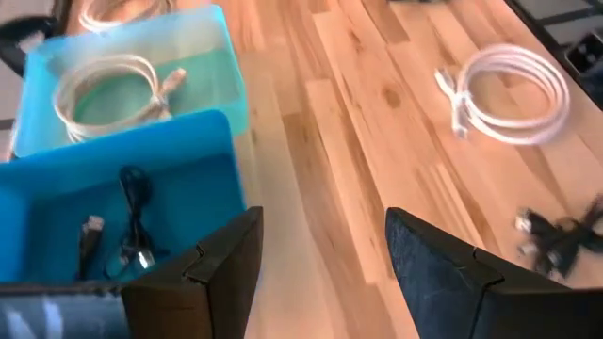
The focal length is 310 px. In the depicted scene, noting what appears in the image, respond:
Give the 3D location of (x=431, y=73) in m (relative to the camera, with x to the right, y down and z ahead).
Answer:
(0.185, -0.142, 0.438)

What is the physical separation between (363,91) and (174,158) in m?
0.27

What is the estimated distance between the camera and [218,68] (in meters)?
0.46

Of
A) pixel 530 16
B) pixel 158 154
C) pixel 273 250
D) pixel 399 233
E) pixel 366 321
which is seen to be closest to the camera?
pixel 399 233

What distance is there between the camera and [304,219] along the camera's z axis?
0.34 meters

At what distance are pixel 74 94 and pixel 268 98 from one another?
0.26 m

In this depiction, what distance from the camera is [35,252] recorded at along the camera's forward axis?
32.7cm

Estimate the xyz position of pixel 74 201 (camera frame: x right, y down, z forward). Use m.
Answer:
(-0.275, 0.036, 0.363)

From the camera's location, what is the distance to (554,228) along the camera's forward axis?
319 millimetres

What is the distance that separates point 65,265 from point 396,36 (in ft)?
1.74

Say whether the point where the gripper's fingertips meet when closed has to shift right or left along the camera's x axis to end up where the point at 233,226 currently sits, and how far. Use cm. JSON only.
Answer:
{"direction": "left", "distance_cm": 3.0}

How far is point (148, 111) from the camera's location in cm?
39.4

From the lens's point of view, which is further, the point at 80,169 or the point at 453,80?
the point at 453,80

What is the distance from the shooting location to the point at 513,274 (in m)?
0.06

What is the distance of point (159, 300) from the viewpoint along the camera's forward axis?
0.04 meters

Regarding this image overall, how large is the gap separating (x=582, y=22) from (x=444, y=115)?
28.8cm

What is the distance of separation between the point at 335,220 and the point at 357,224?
0.02 meters

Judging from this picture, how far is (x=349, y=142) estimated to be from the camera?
1.277 ft

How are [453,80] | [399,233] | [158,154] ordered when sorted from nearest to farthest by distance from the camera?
[399,233], [158,154], [453,80]

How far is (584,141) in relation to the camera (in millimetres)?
375

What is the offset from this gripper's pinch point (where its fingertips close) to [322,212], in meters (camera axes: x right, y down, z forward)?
(0.012, 0.027, 0.238)

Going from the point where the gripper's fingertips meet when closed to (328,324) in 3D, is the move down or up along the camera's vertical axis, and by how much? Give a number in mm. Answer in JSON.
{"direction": "down", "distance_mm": 128}

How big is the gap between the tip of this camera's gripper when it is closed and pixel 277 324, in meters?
0.23

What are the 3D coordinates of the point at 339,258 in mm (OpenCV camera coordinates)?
(38, 91, 323)

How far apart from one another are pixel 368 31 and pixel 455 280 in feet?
1.61

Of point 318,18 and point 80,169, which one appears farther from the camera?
point 318,18

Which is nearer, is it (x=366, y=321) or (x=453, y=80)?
(x=366, y=321)
